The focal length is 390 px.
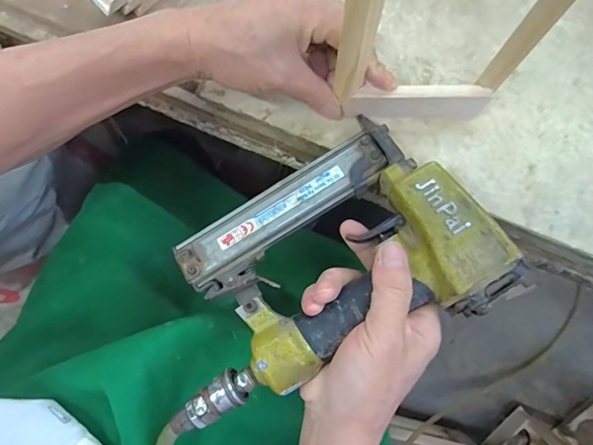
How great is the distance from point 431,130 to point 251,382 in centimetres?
22.3

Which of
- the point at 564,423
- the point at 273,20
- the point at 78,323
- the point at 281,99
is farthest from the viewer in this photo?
the point at 564,423

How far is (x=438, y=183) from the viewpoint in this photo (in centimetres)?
24.2

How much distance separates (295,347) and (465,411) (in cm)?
84.7

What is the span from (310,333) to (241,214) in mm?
95

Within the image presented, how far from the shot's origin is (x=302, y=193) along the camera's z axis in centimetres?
27.0

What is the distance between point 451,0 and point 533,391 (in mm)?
952

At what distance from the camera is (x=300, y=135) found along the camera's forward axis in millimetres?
296

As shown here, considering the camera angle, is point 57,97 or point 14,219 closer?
point 57,97

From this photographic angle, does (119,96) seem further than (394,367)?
Yes

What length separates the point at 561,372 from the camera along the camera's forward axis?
93.1cm

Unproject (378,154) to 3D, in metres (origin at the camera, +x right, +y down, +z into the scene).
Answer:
(0.056, -0.047, 0.265)

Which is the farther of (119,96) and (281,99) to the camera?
(281,99)

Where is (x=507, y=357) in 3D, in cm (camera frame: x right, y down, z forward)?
(49.7, 31.9, 91.2)

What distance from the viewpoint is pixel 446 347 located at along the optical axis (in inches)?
35.79

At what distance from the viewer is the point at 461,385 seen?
896mm

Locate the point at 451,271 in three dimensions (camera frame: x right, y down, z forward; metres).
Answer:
(0.091, 0.029, 0.227)

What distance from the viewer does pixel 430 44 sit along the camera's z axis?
1.023 ft

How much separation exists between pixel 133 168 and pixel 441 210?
0.35 m

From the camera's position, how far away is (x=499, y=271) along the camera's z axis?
0.22 meters

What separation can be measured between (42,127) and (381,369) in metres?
0.24

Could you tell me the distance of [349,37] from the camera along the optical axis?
8.53 inches

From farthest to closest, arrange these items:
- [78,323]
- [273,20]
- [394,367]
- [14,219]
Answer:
[14,219] > [78,323] > [273,20] > [394,367]
